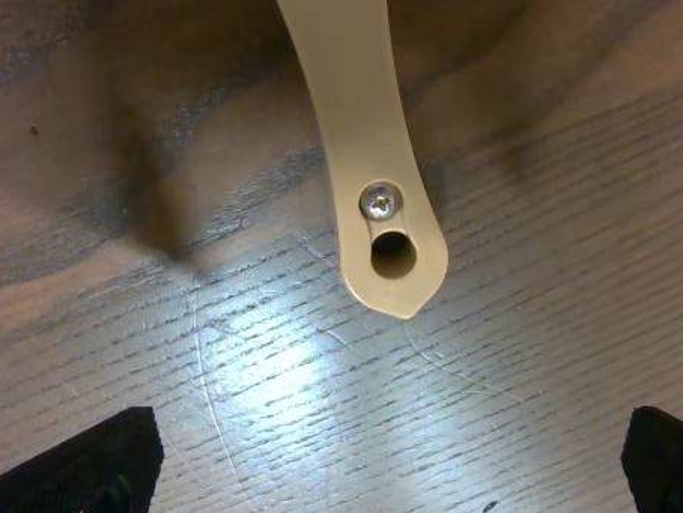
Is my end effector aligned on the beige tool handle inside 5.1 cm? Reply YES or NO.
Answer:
YES.
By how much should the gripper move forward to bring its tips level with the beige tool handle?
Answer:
3.3 cm.
